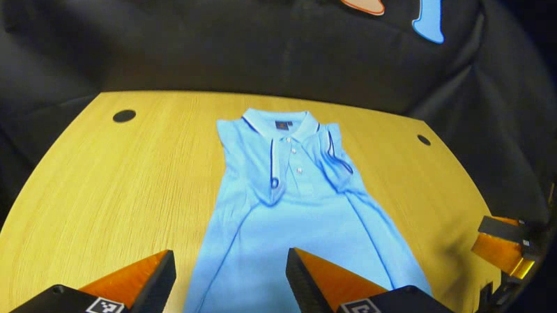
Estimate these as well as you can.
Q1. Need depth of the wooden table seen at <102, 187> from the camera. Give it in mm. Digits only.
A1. 252

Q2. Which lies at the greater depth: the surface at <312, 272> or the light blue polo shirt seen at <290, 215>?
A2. light blue polo shirt seen at <290, 215>

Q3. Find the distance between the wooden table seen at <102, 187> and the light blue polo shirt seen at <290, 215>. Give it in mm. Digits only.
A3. 283

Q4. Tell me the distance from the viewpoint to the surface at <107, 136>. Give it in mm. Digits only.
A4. 339

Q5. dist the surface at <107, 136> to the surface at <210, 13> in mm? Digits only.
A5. 356

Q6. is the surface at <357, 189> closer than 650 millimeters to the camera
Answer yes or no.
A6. Yes.

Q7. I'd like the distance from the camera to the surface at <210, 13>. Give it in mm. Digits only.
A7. 354

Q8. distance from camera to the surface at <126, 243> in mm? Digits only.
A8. 204

